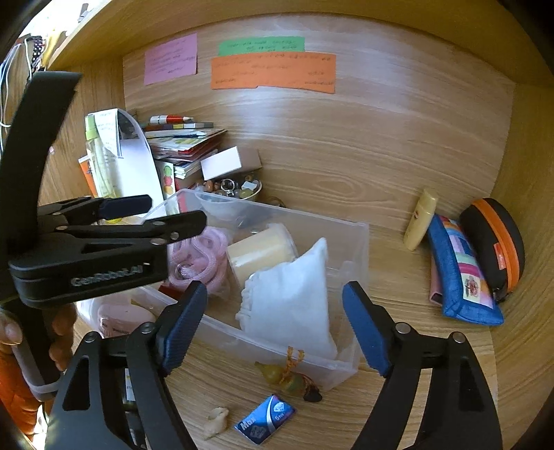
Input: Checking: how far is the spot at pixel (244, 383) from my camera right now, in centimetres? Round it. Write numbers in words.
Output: sixteen centimetres
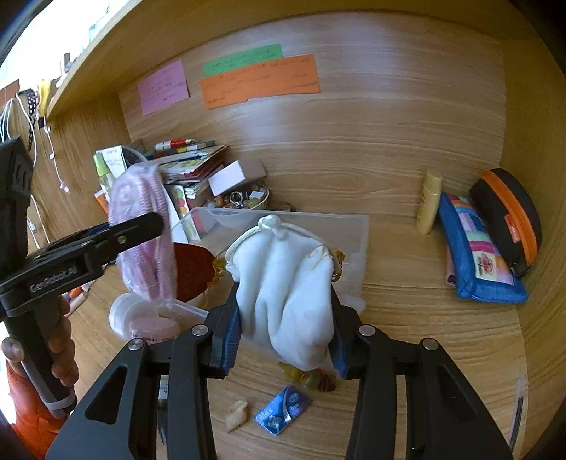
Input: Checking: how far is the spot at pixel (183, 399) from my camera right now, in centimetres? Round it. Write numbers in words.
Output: four centimetres
